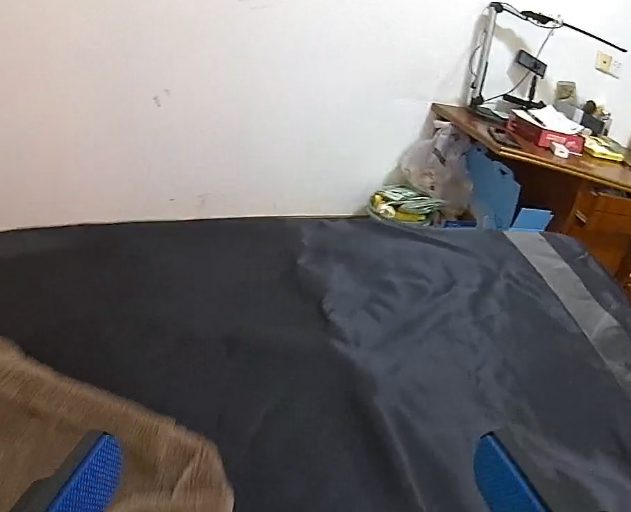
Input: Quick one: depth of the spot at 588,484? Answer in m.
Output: 0.176 m.
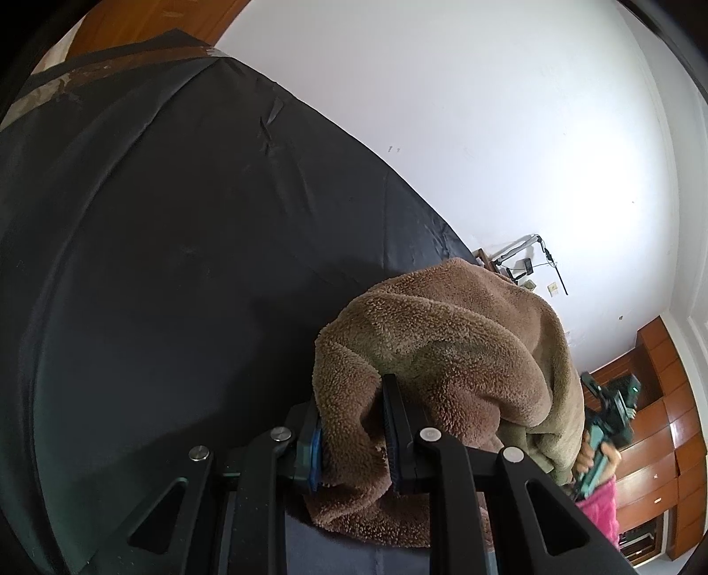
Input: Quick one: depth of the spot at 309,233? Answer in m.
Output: 0.210 m.
